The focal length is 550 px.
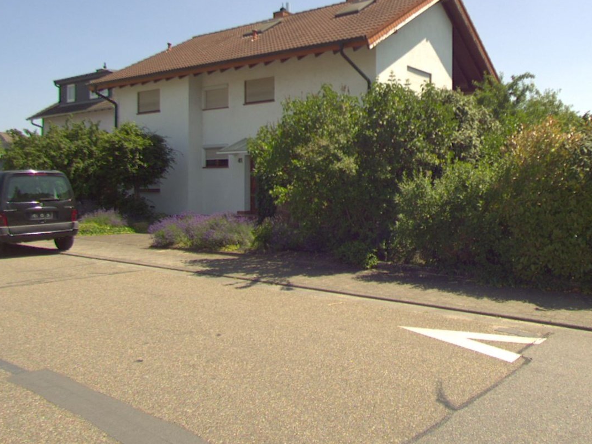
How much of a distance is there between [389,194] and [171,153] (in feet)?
44.4

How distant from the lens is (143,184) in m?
19.6

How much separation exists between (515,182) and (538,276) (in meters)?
1.37

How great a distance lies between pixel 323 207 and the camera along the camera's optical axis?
11520 millimetres

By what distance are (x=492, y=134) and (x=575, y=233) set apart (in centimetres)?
596

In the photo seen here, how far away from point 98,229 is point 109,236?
2.23 feet

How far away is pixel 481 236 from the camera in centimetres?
803

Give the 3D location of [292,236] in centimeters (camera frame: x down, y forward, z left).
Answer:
(27, 1115, 4)

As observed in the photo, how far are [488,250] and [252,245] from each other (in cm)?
598

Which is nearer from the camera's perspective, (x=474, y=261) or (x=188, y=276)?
(x=474, y=261)

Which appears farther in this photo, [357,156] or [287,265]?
[287,265]

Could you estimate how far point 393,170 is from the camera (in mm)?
9541

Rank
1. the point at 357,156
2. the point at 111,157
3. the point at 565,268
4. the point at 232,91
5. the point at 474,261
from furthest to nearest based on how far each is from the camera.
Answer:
1. the point at 232,91
2. the point at 111,157
3. the point at 357,156
4. the point at 474,261
5. the point at 565,268

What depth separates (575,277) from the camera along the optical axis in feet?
24.5

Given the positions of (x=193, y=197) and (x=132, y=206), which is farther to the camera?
(x=193, y=197)

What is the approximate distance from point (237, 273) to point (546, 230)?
5.26 meters

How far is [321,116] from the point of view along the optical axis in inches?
418

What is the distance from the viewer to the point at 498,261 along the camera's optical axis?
322 inches

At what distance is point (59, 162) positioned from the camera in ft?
63.2

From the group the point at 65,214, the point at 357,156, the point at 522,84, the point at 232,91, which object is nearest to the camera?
the point at 357,156

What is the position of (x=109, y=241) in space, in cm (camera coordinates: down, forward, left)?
(49, 1656, 519)

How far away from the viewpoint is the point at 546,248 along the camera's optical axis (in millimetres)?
7399

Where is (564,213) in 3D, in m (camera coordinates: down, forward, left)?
(-0.10, 7.24, -3.73)
